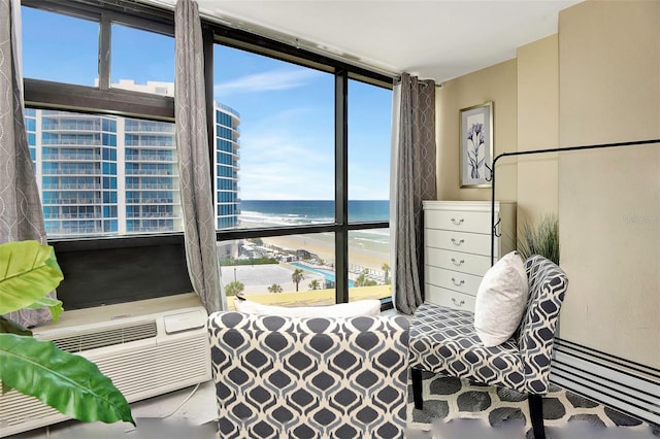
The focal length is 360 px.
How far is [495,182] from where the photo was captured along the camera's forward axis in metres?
3.29

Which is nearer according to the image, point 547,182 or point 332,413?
point 332,413

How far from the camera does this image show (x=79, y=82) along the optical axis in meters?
2.06

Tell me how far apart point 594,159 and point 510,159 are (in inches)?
35.2

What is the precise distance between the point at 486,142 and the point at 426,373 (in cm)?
223

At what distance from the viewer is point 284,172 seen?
3367 millimetres

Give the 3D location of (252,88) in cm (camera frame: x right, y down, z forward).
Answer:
(-70, -118, 319)

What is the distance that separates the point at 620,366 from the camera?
217 cm

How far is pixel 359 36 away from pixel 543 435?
2.76 m

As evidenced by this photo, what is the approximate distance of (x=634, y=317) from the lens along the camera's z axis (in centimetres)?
215

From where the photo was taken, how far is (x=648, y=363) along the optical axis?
2100 millimetres

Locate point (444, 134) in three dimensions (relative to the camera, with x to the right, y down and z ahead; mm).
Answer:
(1229, -909, 3811)

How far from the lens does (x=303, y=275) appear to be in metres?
3.57

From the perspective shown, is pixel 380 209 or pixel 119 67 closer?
pixel 119 67

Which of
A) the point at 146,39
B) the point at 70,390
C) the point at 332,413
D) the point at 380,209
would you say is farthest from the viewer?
the point at 380,209

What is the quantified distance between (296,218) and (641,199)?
2.57 metres

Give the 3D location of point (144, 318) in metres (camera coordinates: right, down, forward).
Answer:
(-1.05, 0.56, 2.02)

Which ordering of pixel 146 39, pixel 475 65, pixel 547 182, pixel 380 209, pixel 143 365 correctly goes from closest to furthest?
pixel 143 365 → pixel 146 39 → pixel 547 182 → pixel 475 65 → pixel 380 209

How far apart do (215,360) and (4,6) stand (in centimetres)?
201

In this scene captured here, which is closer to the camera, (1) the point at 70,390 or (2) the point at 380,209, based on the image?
(1) the point at 70,390

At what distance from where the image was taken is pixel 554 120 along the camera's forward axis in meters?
2.79

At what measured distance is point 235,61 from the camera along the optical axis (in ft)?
9.86

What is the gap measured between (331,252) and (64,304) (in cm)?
210
